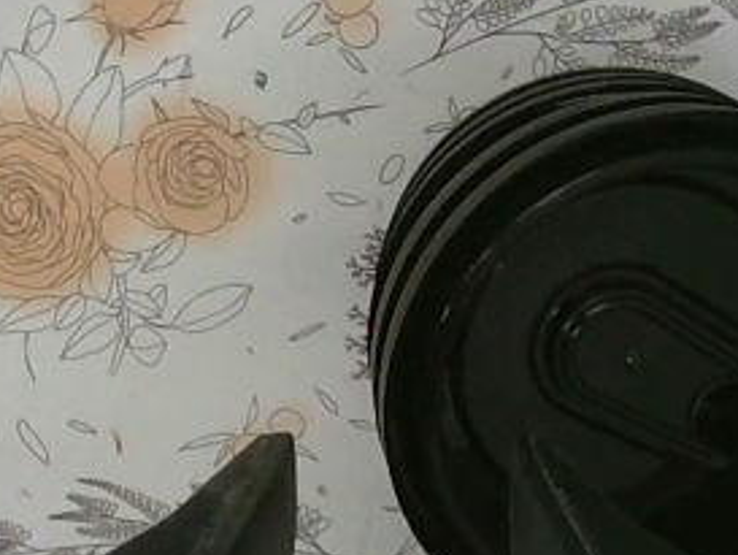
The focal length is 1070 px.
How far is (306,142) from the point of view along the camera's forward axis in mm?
233

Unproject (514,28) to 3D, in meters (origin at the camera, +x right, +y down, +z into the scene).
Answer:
(0.030, -0.051, 0.221)

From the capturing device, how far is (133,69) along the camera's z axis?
0.769 feet

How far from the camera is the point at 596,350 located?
0.585 ft

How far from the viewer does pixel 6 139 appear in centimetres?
24.3

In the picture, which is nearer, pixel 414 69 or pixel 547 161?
pixel 547 161

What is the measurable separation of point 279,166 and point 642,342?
9.3cm

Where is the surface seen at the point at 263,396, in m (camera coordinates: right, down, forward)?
(-0.024, 0.028, 0.249)

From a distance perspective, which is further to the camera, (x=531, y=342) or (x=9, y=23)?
(x=9, y=23)

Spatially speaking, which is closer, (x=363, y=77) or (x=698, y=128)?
(x=698, y=128)

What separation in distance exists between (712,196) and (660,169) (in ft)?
0.07

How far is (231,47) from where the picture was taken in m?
0.23

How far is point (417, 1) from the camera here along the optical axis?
0.730 feet

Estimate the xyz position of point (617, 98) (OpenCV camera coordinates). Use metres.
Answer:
(0.040, -0.028, 0.169)

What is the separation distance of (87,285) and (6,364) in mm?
30

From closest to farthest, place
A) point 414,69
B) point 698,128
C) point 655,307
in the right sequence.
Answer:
point 698,128 < point 655,307 < point 414,69

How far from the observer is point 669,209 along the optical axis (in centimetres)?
17.3

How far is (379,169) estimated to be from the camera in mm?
232

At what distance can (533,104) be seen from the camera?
19.3 centimetres

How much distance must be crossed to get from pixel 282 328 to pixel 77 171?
58 millimetres

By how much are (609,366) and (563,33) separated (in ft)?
0.25

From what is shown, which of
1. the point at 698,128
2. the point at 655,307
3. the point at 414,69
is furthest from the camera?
the point at 414,69
